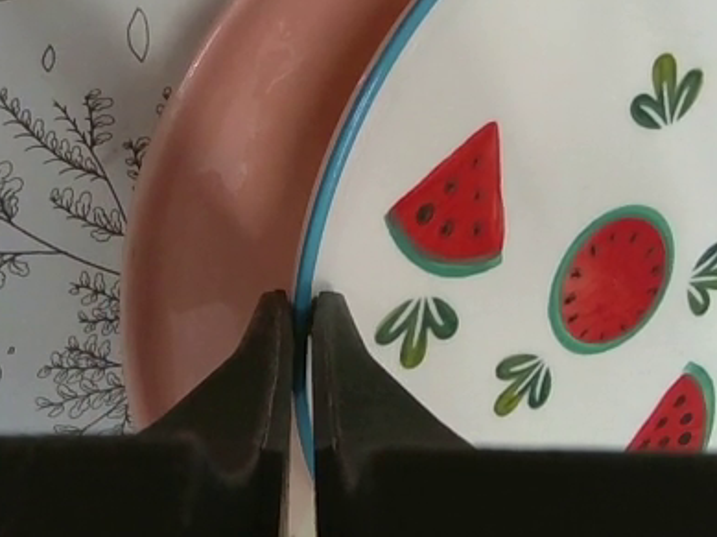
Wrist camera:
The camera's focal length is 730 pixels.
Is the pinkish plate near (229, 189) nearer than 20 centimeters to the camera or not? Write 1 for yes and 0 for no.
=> 1
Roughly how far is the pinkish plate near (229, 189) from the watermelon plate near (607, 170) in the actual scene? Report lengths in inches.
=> 3.7 inches.
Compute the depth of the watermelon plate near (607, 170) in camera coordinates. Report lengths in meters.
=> 0.179 meters.
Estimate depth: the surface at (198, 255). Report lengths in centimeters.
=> 15.1 centimeters.
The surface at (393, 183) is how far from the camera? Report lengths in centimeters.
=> 15.4 centimeters.
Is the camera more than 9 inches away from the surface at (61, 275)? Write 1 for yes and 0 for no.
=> 0
